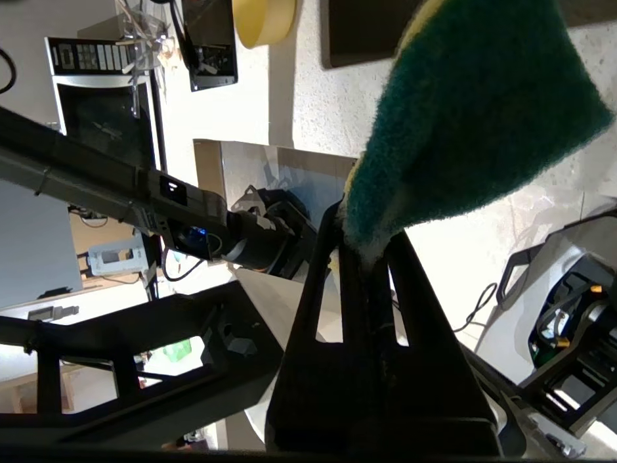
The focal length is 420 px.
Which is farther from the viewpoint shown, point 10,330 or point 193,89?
point 193,89

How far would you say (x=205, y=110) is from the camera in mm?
977

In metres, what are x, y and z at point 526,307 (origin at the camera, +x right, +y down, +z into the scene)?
(0.526, 0.184, 1.005)

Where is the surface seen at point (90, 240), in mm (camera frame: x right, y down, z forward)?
(-1108, 45, 2167)

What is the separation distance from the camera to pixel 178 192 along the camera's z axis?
57.3 cm

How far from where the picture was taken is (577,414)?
758mm

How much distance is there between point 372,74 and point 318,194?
6.301 feet

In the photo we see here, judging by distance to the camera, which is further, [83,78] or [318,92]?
[83,78]

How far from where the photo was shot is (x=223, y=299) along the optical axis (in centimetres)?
33.2

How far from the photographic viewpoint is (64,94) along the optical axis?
1.232 m

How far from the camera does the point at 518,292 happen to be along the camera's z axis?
102.3cm

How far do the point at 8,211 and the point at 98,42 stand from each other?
697mm

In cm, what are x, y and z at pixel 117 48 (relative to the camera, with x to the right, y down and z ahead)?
(-55.2, -53.0, 122.8)

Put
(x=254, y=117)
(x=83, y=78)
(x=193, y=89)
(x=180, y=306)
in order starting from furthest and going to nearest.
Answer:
(x=83, y=78) > (x=193, y=89) > (x=254, y=117) > (x=180, y=306)

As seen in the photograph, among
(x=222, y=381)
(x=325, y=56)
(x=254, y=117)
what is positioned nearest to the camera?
(x=222, y=381)

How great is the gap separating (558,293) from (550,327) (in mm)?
94

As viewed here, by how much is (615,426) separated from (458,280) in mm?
659

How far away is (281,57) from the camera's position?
609 millimetres

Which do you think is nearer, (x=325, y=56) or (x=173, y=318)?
(x=173, y=318)

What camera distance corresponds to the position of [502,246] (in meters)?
1.338

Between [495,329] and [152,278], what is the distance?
1.738 metres

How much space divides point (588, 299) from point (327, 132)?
0.748 m

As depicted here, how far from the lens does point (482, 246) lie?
1.403 metres
